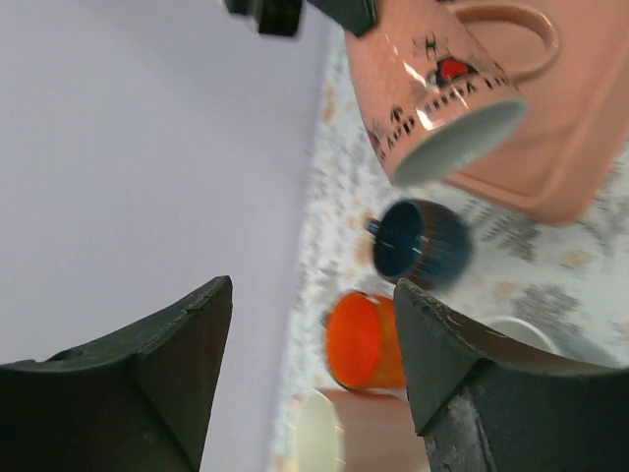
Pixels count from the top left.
Q: Can you tell me the distance from the gripper's fingers to the round dark blue cup? No need to be exact. Say it as you would aloud.
A: nineteen centimetres
Q: How far must the jaws travel forward to reach the level of the mug seen at column 437, row 102? No need to be exact. Say it as you would aloud.
A: seven centimetres
Q: Left or right of the claw is the mug seen at column 437, row 102?
A: right
